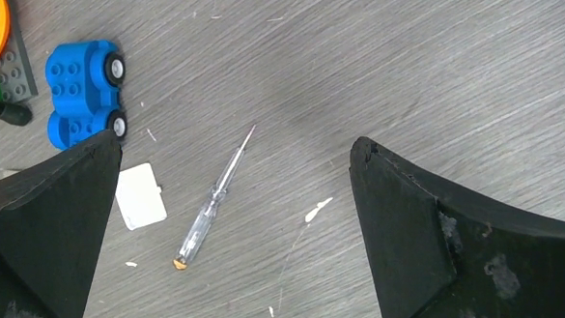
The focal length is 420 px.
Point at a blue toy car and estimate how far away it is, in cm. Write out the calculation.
Position in the image: (86, 63)
Edges: (52, 96), (118, 93)
Size in the image = sqrt((118 - 52)**2 + (96 - 93)**2) = 66 px
True size ~ 5.1 cm
Depth = focal length * true size / size in the image = 420 * 5.1 / 66 = 32.5 cm
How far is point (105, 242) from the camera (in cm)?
36.5
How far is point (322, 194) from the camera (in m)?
0.311
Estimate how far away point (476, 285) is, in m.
0.070
